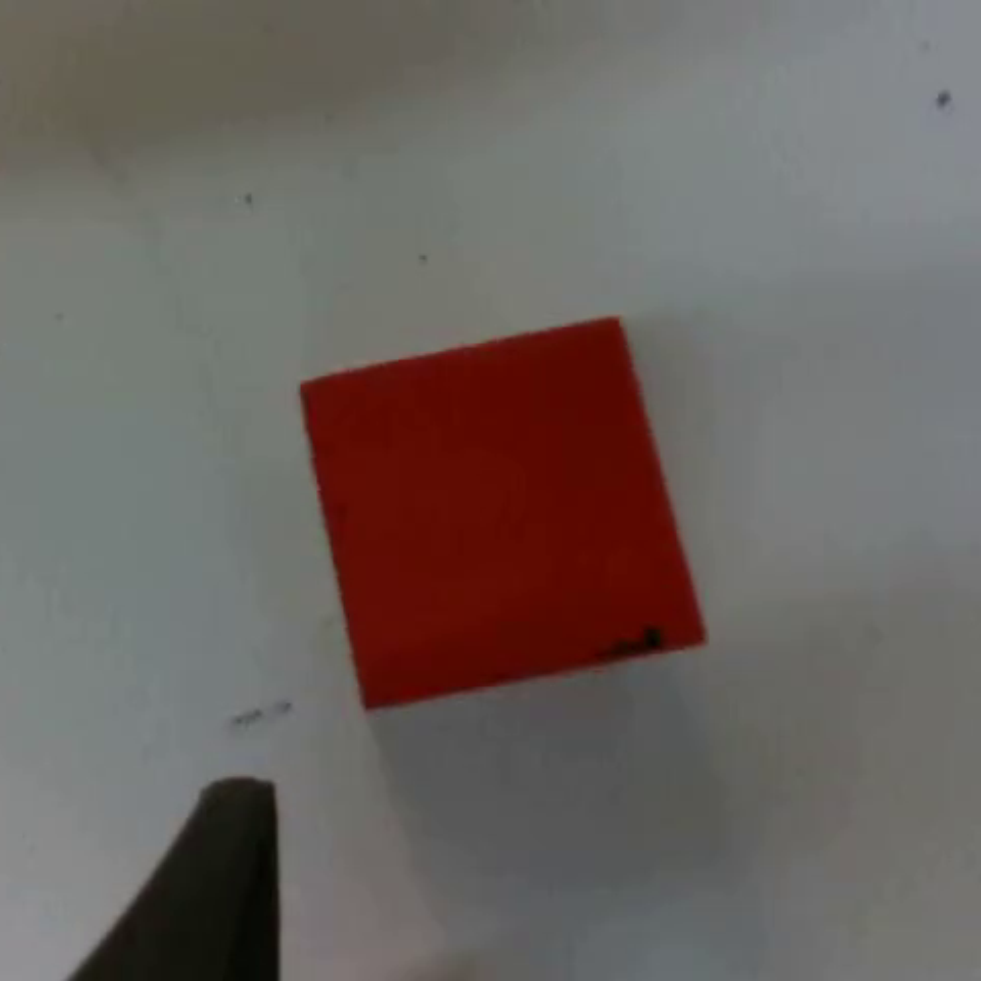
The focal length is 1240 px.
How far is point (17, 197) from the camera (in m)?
0.24
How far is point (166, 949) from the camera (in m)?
0.08
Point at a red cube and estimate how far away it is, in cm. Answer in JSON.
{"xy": [497, 514], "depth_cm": 17.5}
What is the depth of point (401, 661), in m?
0.17
